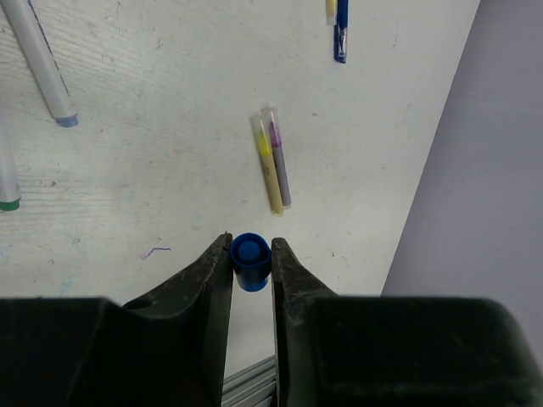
Farther one, the point at 222,287 or the point at 349,157? -> point at 349,157
Please identify which of the point at 410,125 and the point at 58,60 is nearest the camera. -> point at 58,60
I'd like the distance from the camera to the point at 389,93. I need it in cm. Leave out the unit. -> 48.5
Say the depth of the point at 104,156. I need it in cm. Leave out the unit. -> 23.0
